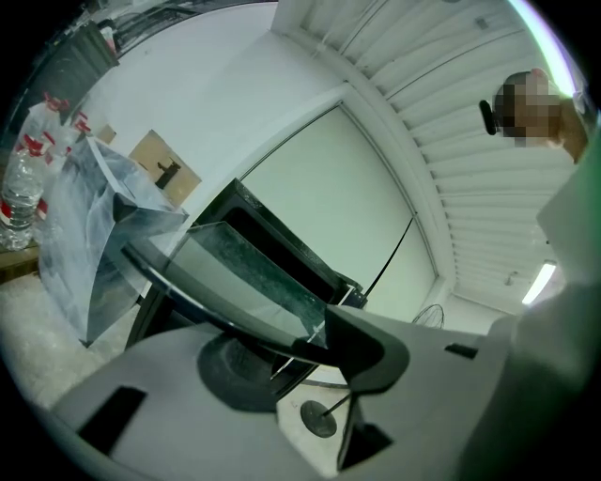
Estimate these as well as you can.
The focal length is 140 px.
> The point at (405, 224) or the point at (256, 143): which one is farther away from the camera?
the point at (405, 224)
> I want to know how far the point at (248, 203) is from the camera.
25 centimeters
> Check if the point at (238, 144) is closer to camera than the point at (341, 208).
yes
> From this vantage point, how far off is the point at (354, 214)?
132 centimeters
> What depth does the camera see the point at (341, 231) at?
129 centimeters
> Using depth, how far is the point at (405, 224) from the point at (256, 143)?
191 centimeters
